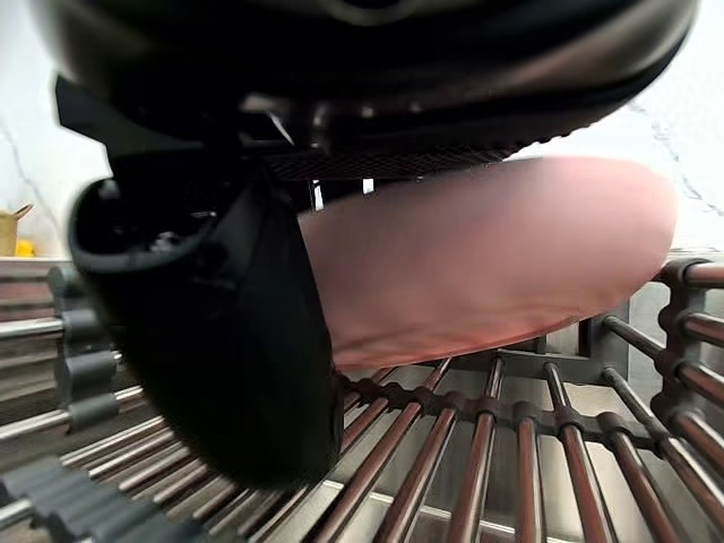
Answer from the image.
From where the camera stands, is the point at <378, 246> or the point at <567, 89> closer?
The point at <567, 89> is closer.
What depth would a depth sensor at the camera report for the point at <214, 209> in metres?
That's 0.067 m.
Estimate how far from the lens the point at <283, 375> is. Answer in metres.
Looks like 0.078 m.
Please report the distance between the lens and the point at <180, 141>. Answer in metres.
Approximately 0.067 m.
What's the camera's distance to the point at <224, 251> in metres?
Maybe 0.064 m.
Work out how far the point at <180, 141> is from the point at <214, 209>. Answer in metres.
0.015 m
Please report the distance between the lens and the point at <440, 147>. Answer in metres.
Depth: 0.077 m.
